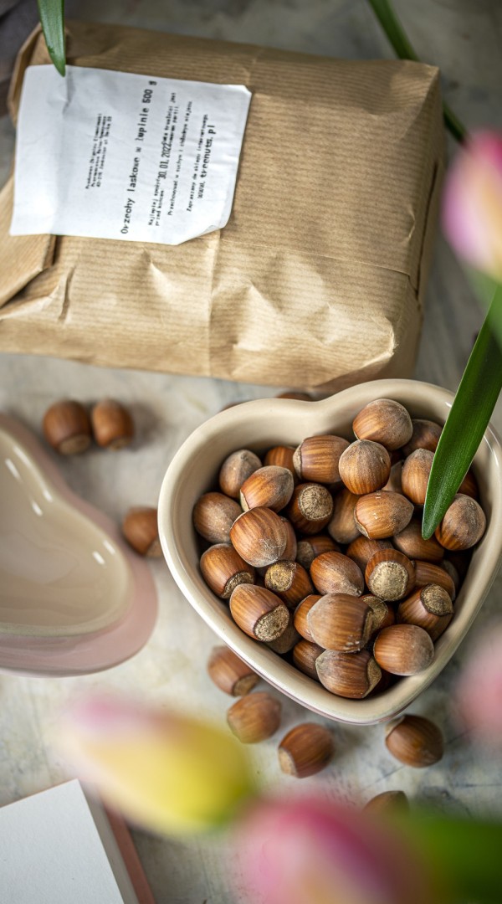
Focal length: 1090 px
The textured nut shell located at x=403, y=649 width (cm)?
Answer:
2 centimetres
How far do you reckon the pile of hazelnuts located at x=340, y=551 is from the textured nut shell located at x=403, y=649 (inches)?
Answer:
2 inches
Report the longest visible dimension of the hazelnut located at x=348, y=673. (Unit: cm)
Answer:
2 centimetres
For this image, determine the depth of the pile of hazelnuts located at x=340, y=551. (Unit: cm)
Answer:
39 centimetres
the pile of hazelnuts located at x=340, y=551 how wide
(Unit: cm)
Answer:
9 centimetres
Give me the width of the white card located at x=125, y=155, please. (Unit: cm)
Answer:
8 centimetres
